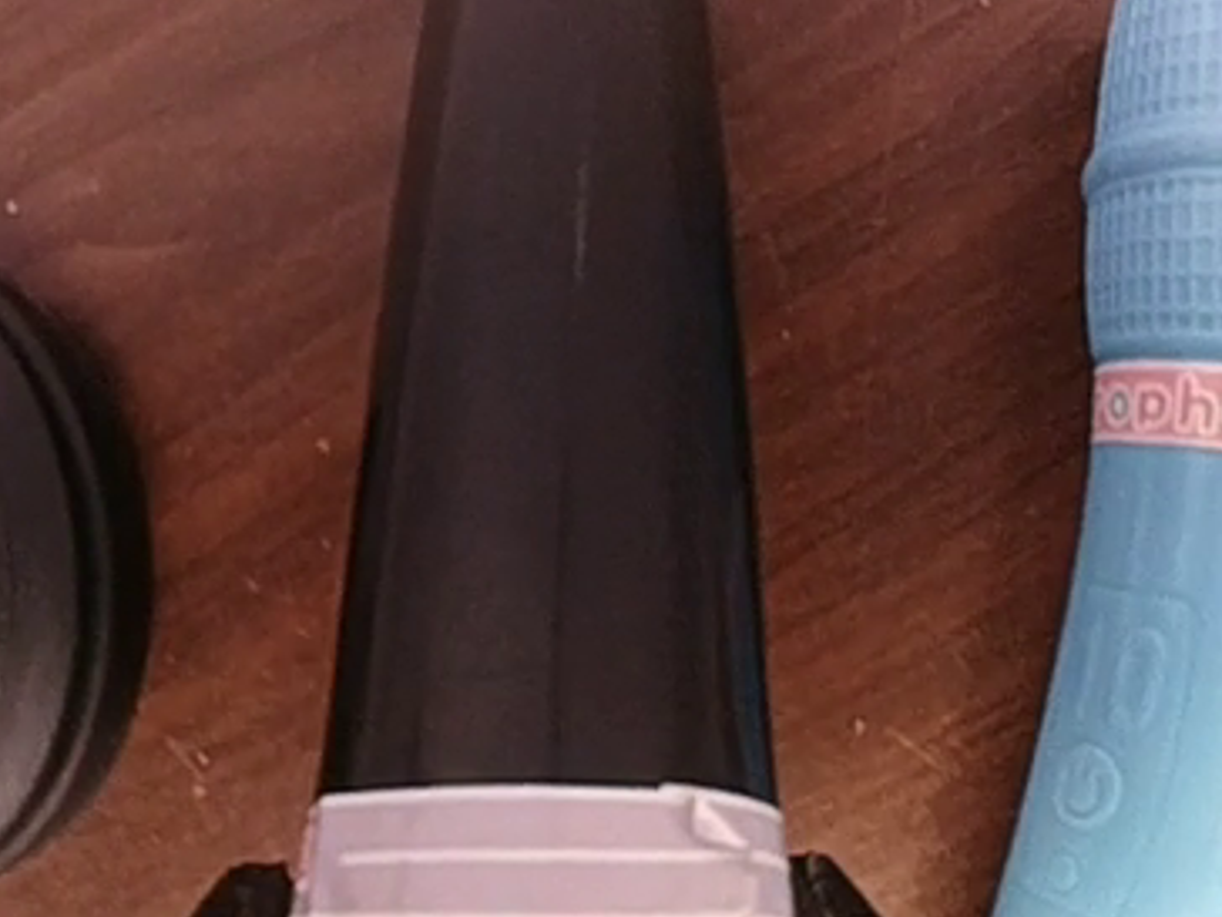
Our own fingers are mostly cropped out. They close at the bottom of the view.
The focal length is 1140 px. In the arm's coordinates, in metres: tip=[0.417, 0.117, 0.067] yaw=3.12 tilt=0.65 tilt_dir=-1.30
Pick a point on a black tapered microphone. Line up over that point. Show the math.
Black tapered microphone: pixel (545, 280)
Where the gripper would land: (531, 914)
Gap right in the picture ≈ 0.005 m
Gap up in the picture ≈ 0.054 m
Picture right, in the arm's axes = (cos(yaw), sin(yaw)) = (cos(3.12), sin(3.12)) = (-1.000, 0.022)
Picture up, in the arm's axes = (-sin(yaw), cos(yaw)) = (-0.022, -1.000)
Move = gap right × picture right + gap up × picture up = 0.005 × (-1.000, 0.022) + 0.054 × (-0.022, -1.000) = (-0.006, -0.054) m
New position = tip + move = (0.417, 0.117) + (-0.006, -0.054) = (0.411, 0.063) m
Distance to move = √((-0.006)² + (-0.054)²) = 0.054 m
Lined up already (within 0.02 m)? 0.054 ≥ 0.02, so no
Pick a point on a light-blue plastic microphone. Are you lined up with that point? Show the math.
Light-blue plastic microphone: pixel (1203, 414)
Where the gripper would land: (531, 914)
Gap right in the picture ≈ 0.071 m
Gap up in the picture ≈ 0.044 m
Picture right, in the arm's axes = (cos(yaw), sin(yaw)) = (cos(3.12), sin(3.12)) = (-1.000, 0.022)
Picture up, in the arm's axes = (-sin(yaw), cos(yaw)) = (-0.022, -1.000)
Move = gap right × picture right + gap up × picture up = 0.071 × (-1.000, 0.022) + 0.044 × (-0.022, -1.000) = (-0.072, -0.042) m
New position = tip + move = (0.417, 0.117) + (-0.072, -0.042) = (0.345, 0.075) m
Distance to move = √((-0.072)² + (-0.042)²) = 0.083 m
Lined up (within 0.02 m)? 0.083 ≥ 0.02, so no
